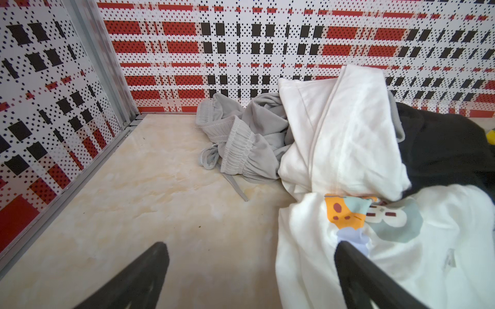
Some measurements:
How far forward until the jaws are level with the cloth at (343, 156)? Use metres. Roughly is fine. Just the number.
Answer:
0.08
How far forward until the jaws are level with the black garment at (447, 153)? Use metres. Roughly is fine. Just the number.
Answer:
0.10
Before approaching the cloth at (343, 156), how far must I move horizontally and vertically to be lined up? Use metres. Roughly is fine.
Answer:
right: 0.09 / up: 0.01
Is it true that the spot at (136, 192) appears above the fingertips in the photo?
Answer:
yes
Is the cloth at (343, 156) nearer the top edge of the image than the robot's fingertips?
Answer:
yes
